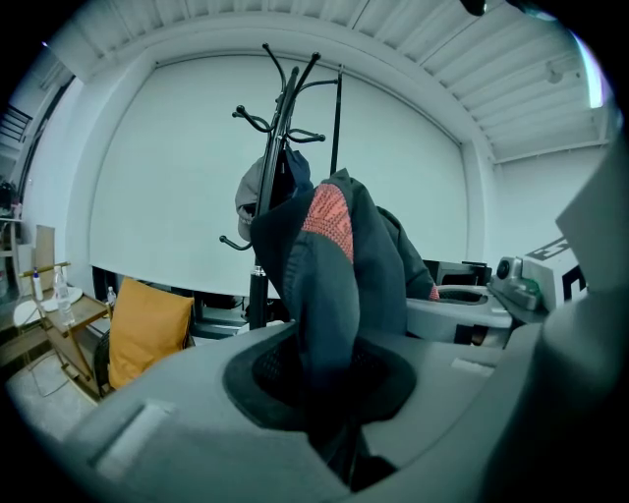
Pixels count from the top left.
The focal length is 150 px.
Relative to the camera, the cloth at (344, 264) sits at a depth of 3.2 inches.
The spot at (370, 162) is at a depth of 34.0 inches.
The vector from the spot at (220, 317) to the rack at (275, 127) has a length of 47.2 inches.
